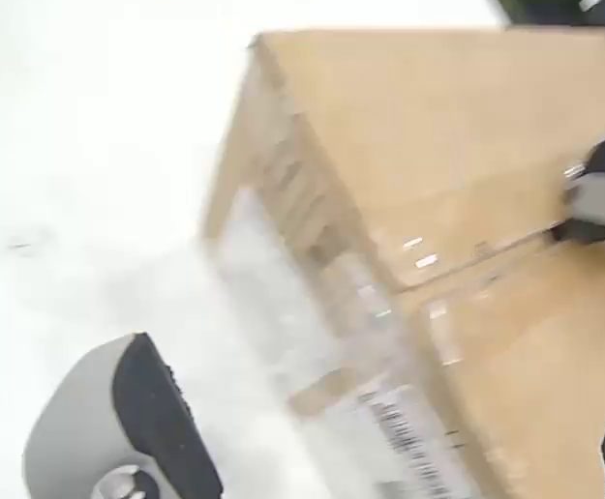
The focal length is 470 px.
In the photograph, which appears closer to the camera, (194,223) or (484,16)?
(194,223)

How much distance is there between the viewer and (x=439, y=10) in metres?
0.581

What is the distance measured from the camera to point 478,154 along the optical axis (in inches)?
9.23

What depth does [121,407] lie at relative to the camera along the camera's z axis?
3.40 inches

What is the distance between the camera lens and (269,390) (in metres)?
0.308

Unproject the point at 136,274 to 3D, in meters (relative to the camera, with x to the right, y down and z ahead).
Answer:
(-0.103, 0.017, 0.317)

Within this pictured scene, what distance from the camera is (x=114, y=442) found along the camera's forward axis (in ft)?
0.265

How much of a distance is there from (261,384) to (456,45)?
23.2 centimetres

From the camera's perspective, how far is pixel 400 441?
0.211 metres

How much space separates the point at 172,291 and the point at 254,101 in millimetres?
144

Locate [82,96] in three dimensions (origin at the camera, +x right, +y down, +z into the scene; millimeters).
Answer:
(-144, -99, 364)

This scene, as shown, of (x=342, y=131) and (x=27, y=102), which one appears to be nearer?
(x=342, y=131)

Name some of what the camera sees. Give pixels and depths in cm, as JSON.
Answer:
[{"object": "box", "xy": [465, 221], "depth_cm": 21.2}]

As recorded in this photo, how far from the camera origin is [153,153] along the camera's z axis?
14.22 inches

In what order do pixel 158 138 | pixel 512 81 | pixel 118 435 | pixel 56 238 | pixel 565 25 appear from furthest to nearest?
pixel 565 25 → pixel 158 138 → pixel 56 238 → pixel 512 81 → pixel 118 435

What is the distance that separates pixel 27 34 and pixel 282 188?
0.249 meters

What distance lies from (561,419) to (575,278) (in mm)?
83

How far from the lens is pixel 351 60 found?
226 mm
